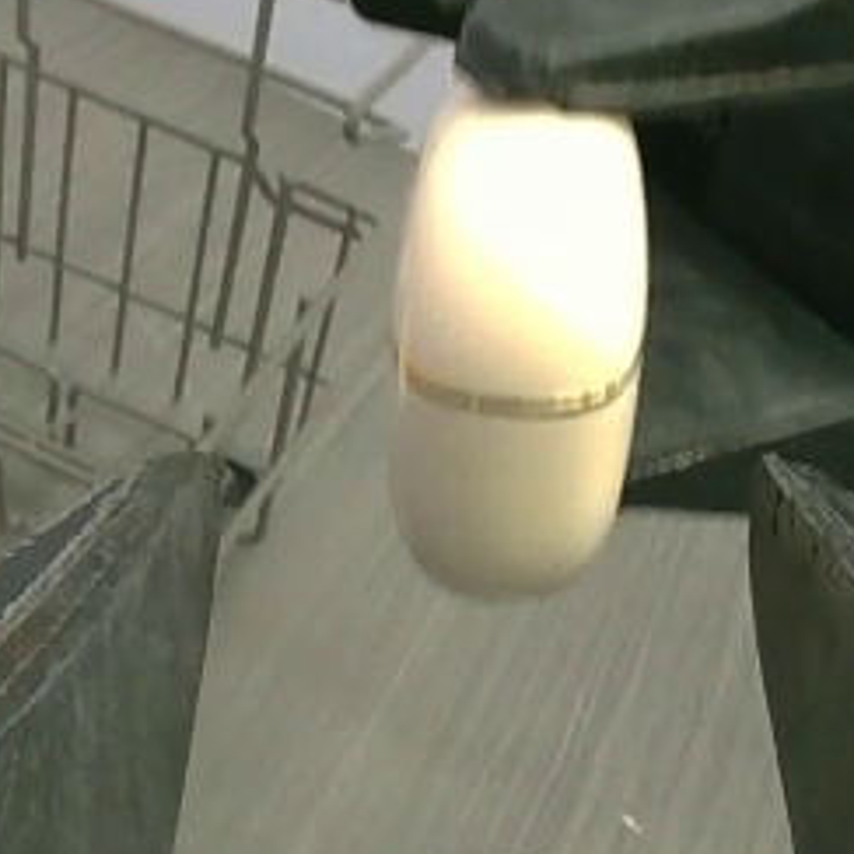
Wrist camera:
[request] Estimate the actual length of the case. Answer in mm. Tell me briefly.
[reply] At its longest, the case measures roughly 46 mm.
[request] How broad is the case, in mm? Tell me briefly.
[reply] Measured across, the case comes to 23 mm.
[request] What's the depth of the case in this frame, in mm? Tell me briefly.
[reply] Measured from the camera, the case is 118 mm away.
